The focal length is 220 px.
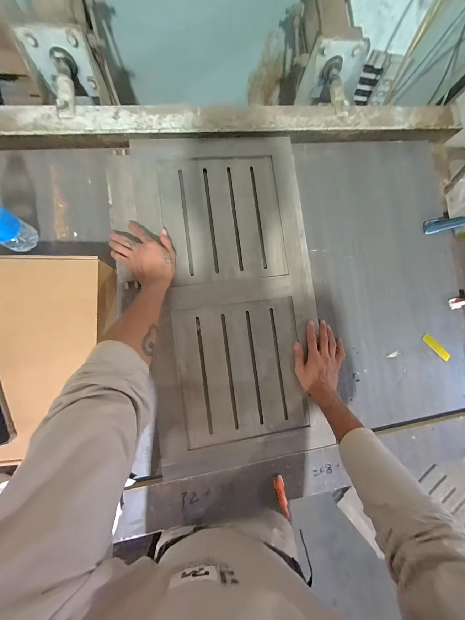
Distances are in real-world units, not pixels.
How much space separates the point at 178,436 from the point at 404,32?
132.1 centimetres

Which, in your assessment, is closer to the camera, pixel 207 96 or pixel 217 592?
pixel 217 592

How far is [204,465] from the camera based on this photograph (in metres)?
0.480

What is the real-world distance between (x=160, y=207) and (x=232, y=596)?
59.2 cm

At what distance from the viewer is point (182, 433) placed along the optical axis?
48.0cm

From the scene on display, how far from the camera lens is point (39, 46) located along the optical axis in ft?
1.601

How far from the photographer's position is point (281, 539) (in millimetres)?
479

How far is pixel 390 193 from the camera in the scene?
62.7cm

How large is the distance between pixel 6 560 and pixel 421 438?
0.728 m

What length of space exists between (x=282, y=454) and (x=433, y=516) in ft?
0.924

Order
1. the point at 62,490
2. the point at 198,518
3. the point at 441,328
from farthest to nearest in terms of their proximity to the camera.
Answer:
1. the point at 441,328
2. the point at 198,518
3. the point at 62,490

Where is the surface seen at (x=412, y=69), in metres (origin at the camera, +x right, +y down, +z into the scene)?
(0.667, -0.890, 0.820)

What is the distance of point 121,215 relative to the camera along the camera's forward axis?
504mm

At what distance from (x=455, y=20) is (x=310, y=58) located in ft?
1.915

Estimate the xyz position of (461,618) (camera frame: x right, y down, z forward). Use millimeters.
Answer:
(202, 272, 195)

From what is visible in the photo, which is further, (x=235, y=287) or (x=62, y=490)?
(x=235, y=287)

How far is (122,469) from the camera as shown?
20.6 cm

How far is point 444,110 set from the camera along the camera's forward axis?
0.611 meters

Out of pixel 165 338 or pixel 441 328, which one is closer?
pixel 165 338

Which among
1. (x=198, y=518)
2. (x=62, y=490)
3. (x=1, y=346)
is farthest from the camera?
(x=198, y=518)

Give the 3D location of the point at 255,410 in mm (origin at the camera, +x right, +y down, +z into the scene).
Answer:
(52, 230, 506)

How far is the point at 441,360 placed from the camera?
1.876ft

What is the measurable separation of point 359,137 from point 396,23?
0.459m
